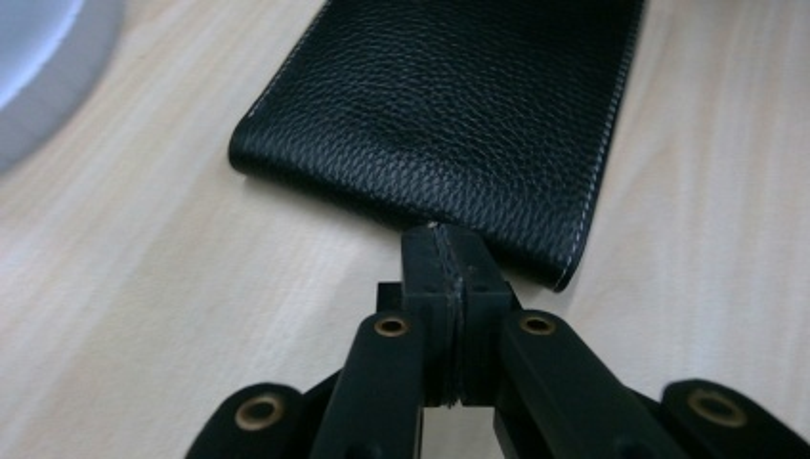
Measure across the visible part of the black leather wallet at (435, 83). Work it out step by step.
Actual size: about 10.8 cm
Edges: (303, 34), (607, 148)
Size in pixels = sqrt((607 - 303)^2 + (148 - 34)^2) = 325 px
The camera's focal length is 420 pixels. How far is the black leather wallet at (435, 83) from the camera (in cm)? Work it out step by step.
Depth = focal length * actual size / size in pixels = 420 * 10.8 / 325 = 14.0 cm
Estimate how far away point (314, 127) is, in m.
0.130
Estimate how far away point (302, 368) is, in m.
0.111
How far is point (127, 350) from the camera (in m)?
0.114
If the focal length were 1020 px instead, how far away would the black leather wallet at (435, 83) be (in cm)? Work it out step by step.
Depth = focal length * actual size / size in pixels = 1020 * 10.8 / 325 = 33.9 cm
